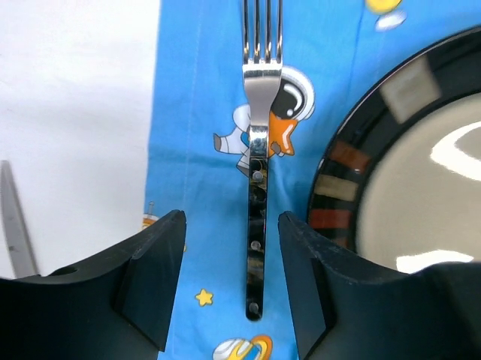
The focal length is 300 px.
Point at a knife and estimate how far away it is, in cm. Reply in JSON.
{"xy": [22, 259], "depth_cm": 22.7}
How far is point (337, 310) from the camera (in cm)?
6.8
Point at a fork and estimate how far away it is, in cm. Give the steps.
Pixel: (261, 71)
Endpoints: (262, 58), (262, 316)
Span in the image = 316 - 58 = 258 px
Physical span ≈ 17.1 cm
Distance = focal length × physical span / span in the image = 300 × 17.1 / 258 = 19.9 cm
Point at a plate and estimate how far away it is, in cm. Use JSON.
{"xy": [394, 196], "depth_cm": 17.4}
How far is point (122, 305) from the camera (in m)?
0.079
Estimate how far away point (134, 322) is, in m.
0.088
